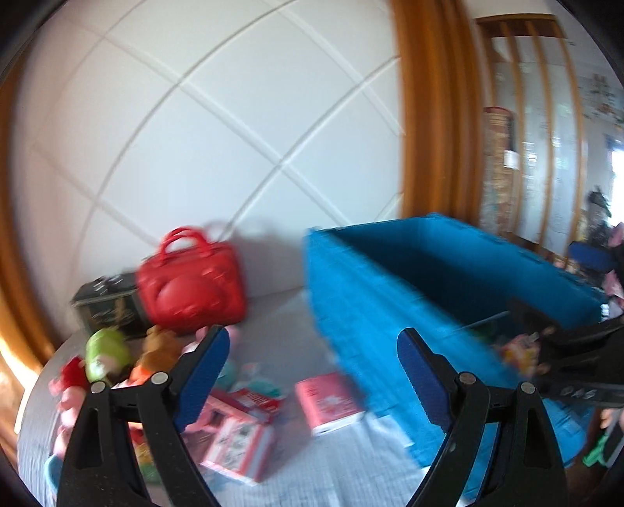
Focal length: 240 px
**Question:** Which sits closer to the camera, the red bear-faced handbag at (191, 289) or the blue crate at (351, 312), in this frame?
**Answer:** the blue crate

**Question:** Which sits closer to the camera, the pink box at (330, 404) or the pink-and-white carton at (238, 445), in this frame?
**Answer:** the pink-and-white carton

**Question:** Which sits closer to the camera, the grey-white tabletop at (296, 460) or the dark tin at (109, 308), in this frame?
**Answer:** the grey-white tabletop

**Question:** Which sits closer to the camera, the surface at (413, 296) or the surface at (373, 202), in this frame?
**Answer:** the surface at (413, 296)

**Question:** Which sits closer to the camera, the surface at (363, 348) or the surface at (447, 267), in this frame?
**Answer:** the surface at (363, 348)

